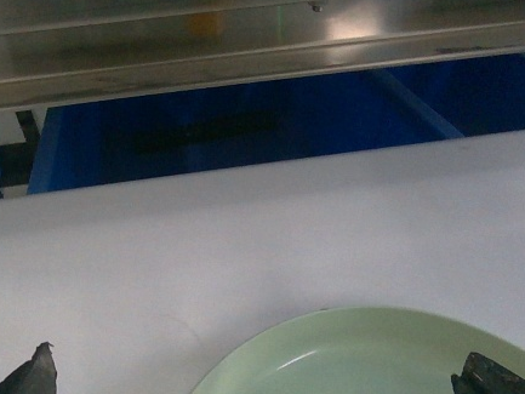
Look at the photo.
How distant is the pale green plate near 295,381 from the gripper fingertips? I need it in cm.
11.0 cm

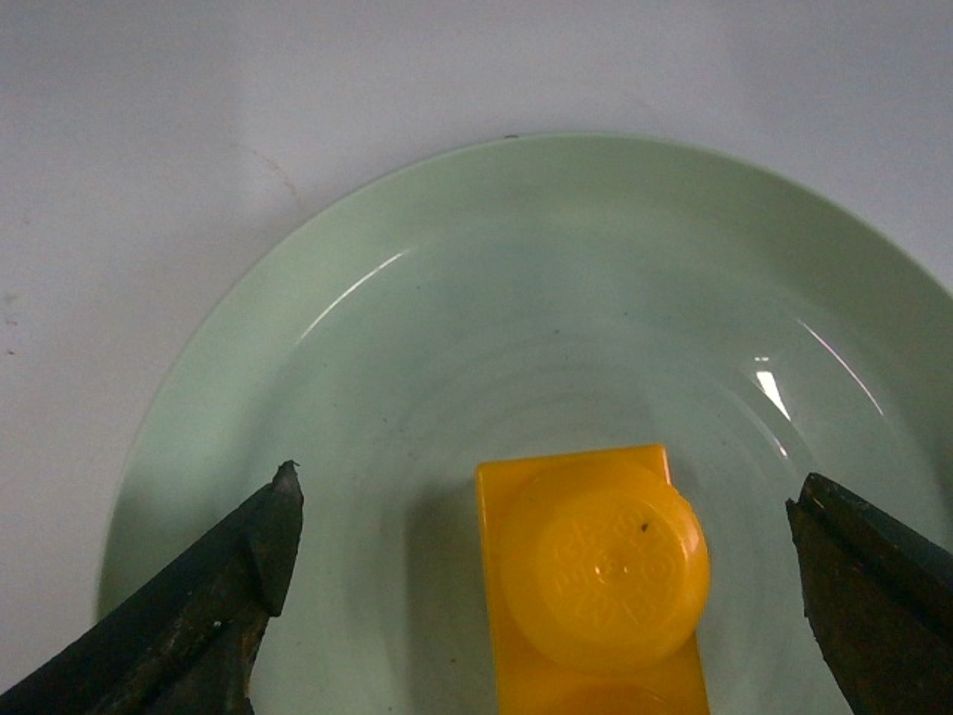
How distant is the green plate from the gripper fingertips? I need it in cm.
6.2 cm

